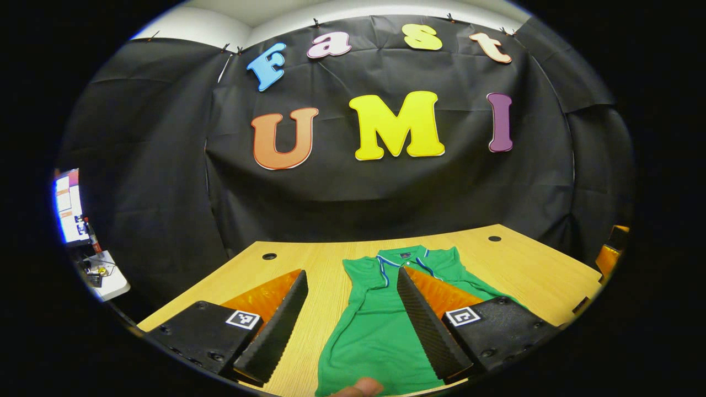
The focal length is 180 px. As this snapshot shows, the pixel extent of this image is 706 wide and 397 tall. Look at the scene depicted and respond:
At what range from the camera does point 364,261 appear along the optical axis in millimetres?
486

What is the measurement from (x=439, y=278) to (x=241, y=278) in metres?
0.531

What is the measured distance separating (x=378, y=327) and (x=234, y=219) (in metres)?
0.779

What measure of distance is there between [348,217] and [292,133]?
468 mm

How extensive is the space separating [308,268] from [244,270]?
0.214 meters

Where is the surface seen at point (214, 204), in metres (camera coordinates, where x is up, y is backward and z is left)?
(-0.017, -0.650, 0.652)

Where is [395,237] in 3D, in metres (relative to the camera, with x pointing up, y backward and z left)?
(-0.172, -0.694, -0.179)

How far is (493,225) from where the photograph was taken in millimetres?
597

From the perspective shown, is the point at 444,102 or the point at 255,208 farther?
the point at 255,208

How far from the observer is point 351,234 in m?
0.715

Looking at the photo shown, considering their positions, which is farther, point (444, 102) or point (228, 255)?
point (228, 255)

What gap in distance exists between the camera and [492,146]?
20.26 inches

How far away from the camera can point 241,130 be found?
0.642m

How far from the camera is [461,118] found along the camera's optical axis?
1.714ft

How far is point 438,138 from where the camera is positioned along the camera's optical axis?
0.568 metres

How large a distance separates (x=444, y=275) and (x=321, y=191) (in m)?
0.537

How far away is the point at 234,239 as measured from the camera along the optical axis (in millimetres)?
708

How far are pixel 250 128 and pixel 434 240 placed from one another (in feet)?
3.076

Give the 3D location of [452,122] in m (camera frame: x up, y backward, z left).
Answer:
(0.343, -0.539, -0.384)

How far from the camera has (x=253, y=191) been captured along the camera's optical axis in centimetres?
69.3
